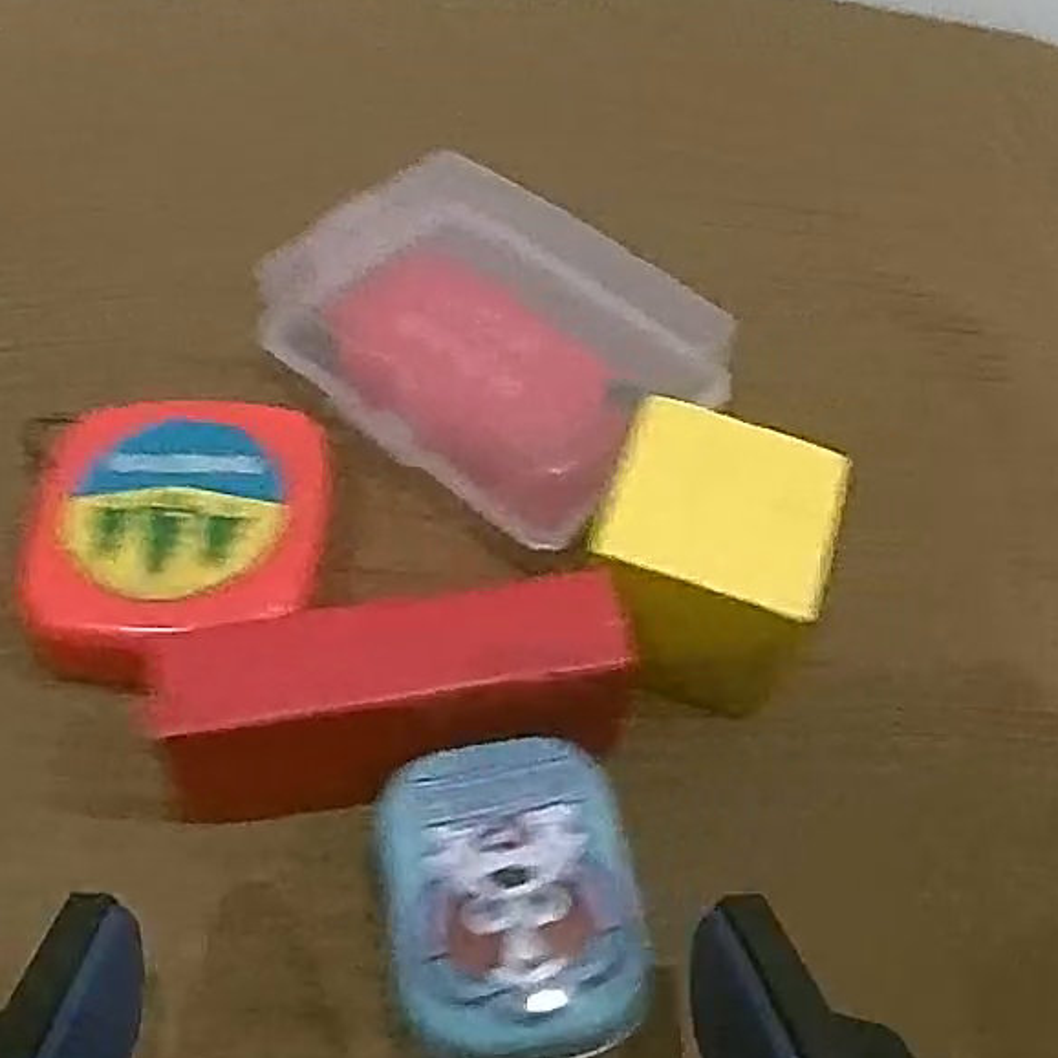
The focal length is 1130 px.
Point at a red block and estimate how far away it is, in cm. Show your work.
Location: (304, 709)
Opposite edges: (151, 733), (633, 665)
Apparent size = √((633 − 151)² + (733 − 665)²) = 487 px
Physical size ≈ 6.4 cm
Depth = focal length × physical size ÷ apparent size = 1130 × 6.4 ÷ 487 = 14.9 cm
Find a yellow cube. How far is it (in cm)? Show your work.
Location: (720, 518)
Opposite edges: (597, 520), (823, 595)
Apparent size = √((823 − 597)² + (595 − 520)²) = 238 px
Physical size ≈ 3.4 cm
Depth = focal length × physical size ÷ apparent size = 1130 × 3.4 ÷ 238 = 16.1 cm
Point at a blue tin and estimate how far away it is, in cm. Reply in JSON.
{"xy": [548, 874], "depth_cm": 13.8}
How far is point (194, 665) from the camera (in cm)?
14.7
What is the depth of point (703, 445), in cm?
16.1
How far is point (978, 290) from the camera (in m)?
0.247
